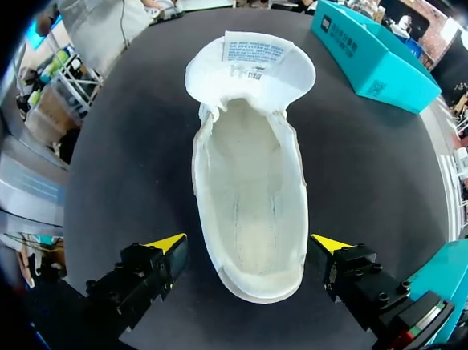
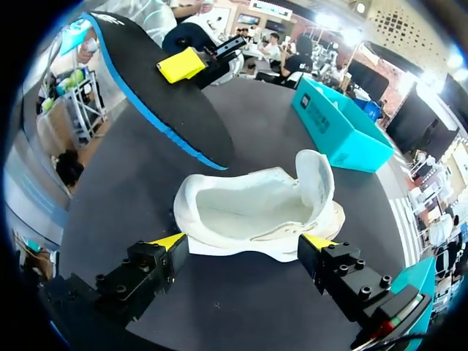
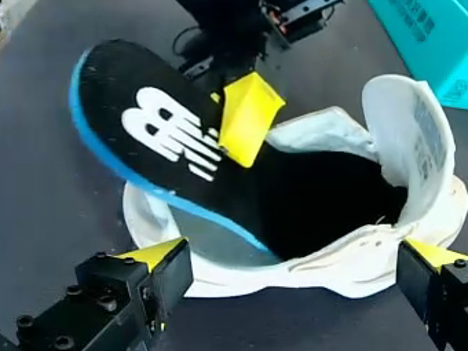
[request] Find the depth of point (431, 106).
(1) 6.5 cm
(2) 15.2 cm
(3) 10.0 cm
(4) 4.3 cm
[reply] (3)
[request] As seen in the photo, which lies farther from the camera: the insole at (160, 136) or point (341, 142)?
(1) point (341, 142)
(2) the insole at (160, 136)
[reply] (1)
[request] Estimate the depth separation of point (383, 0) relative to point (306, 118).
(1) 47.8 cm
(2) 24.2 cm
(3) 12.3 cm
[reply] (2)
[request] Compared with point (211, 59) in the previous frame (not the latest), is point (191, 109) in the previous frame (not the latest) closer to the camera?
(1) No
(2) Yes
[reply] (2)
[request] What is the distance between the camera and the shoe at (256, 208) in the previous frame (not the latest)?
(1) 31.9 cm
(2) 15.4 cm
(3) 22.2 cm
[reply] (3)
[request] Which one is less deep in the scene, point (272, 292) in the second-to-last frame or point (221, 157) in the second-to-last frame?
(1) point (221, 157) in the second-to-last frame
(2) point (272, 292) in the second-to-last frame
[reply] (1)
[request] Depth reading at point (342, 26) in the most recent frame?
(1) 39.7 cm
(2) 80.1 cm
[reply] (1)
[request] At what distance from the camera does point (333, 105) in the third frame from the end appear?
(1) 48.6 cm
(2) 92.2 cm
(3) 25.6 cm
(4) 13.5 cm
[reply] (3)
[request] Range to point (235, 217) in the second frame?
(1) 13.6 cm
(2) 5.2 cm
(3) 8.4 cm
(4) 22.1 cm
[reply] (4)
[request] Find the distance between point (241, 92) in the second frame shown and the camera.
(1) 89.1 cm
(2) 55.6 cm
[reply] (2)
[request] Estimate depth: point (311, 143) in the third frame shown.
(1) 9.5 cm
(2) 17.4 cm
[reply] (2)
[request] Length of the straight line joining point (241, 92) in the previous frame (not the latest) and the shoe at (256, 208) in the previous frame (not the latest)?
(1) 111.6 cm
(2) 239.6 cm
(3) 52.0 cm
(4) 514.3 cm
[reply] (3)
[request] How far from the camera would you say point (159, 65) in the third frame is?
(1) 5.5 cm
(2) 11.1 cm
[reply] (2)
